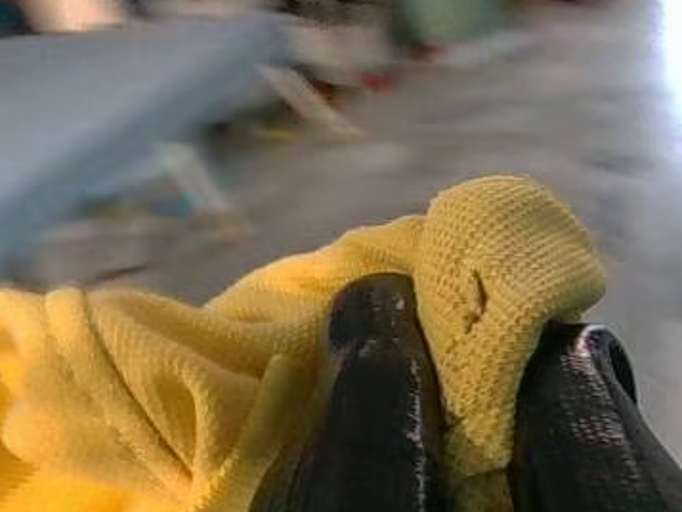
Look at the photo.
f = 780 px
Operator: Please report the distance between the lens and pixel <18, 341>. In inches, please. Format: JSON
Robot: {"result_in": 4}
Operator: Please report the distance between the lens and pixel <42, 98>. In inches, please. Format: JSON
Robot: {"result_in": 35}
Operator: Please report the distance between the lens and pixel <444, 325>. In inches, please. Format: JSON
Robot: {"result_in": 3}
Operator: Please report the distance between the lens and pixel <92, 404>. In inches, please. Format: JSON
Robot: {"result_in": 4}
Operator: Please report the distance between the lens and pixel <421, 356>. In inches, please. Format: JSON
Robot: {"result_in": 3}
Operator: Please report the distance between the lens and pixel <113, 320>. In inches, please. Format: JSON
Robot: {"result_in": 4}
